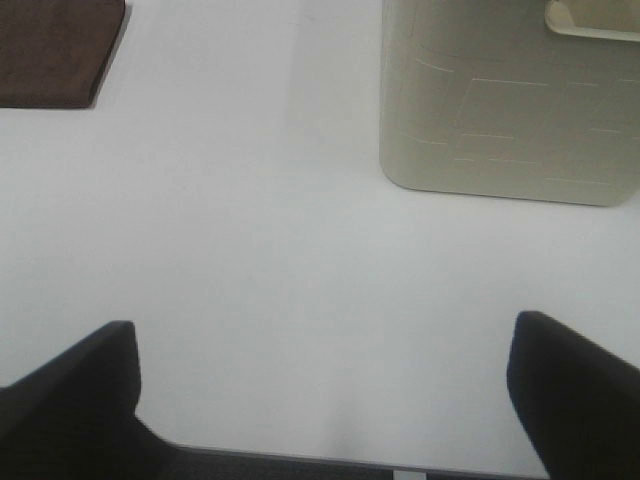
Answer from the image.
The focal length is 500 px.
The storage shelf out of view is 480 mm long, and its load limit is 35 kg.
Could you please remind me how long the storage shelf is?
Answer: 480 mm
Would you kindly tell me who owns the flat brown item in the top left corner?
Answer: I'm sorry, but I can't tell who owns it from the photo.
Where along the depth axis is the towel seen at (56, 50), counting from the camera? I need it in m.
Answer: 0.498 m
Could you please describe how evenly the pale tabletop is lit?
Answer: The tabletop is lit fairly softly and evenly, with only faint shadows and gentle changes in brightness.
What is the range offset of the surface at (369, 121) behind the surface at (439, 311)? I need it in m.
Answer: 0.106 m
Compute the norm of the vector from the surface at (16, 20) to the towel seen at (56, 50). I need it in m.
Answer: 0.069 m
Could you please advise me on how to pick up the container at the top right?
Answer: Grip it by the opening or rim near its top edge and lift it gently, keeping it level.
